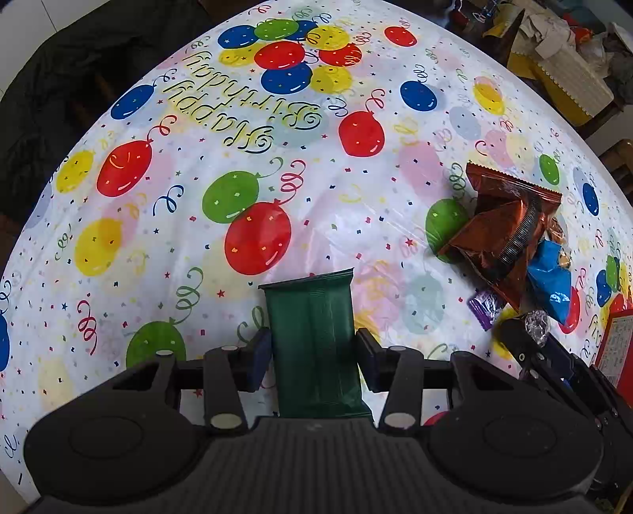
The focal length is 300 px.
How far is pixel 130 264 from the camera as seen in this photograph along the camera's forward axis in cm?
17.1

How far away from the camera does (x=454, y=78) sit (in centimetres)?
25.1

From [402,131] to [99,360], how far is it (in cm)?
28.6

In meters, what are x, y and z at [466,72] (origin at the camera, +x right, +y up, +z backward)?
(0.179, 0.223, -0.258)

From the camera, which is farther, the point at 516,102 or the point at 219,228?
the point at 516,102

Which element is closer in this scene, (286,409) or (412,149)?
(286,409)

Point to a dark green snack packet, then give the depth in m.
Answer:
(313, 336), 0.148 m

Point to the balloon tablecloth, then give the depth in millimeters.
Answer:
[198,222], 183 millimeters

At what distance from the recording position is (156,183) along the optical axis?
7.27 inches

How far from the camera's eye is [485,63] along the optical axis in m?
0.273

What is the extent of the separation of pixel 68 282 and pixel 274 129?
0.634ft

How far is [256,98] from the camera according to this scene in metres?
0.211

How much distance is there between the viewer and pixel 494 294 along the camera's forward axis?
0.619 ft

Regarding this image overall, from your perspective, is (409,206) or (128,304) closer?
(128,304)

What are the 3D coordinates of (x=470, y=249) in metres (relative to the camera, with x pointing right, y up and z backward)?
(0.103, 0.009, -0.175)

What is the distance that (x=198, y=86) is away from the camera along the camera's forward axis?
0.208m

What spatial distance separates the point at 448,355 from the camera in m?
0.182

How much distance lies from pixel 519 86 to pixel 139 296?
19.12 inches

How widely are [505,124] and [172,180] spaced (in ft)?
1.076
